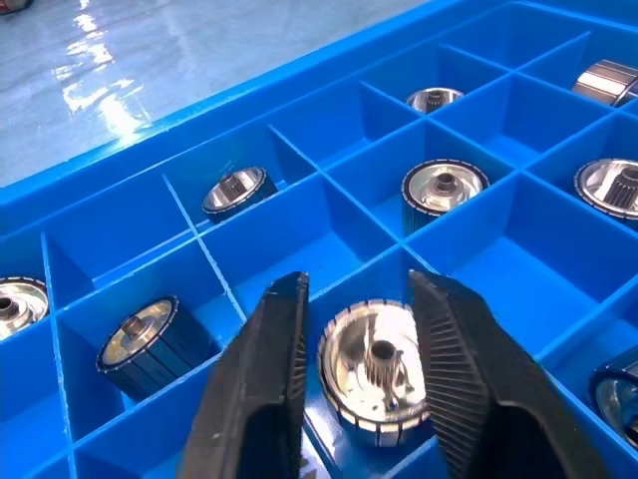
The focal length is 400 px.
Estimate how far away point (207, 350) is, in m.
0.159
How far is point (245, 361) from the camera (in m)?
0.065
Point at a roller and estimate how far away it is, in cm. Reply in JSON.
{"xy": [376, 371], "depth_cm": 12.1}
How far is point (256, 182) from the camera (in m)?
0.191
